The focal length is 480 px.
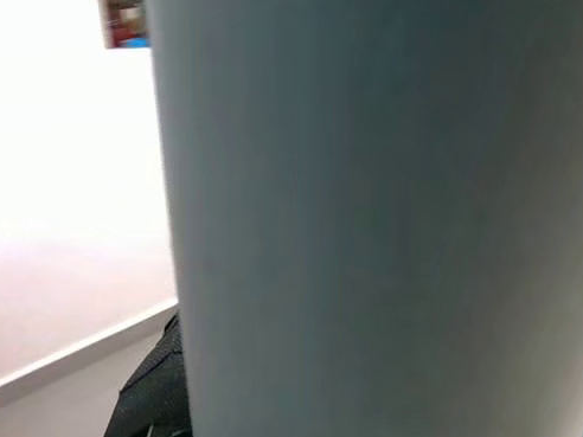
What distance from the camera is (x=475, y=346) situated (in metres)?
0.049

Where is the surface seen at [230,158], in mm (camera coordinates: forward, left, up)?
(50, 6, 6)

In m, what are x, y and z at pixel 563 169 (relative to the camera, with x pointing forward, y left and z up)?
(0.046, -0.026, 0.005)

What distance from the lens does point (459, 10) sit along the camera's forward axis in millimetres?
43

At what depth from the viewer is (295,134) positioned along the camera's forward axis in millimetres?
47

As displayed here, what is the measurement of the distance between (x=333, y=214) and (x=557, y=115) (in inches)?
0.89

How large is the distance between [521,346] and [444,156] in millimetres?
22

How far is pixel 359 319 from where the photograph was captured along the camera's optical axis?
0.050 meters

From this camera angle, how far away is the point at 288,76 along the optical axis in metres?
0.046

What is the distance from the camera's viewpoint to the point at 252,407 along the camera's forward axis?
5.7 centimetres

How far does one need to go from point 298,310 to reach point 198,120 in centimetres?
2.3

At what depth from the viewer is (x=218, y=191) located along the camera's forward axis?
51 mm

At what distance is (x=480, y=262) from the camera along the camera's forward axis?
4.7cm
